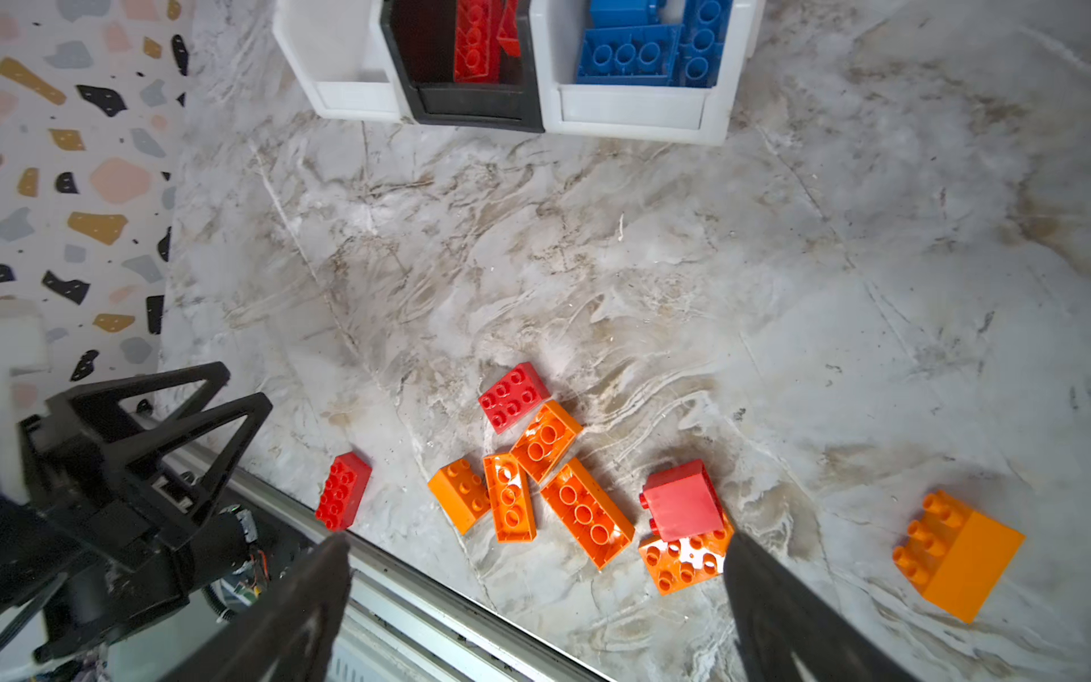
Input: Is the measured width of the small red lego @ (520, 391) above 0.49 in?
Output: Yes
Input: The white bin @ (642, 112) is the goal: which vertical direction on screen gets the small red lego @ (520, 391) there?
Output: Up
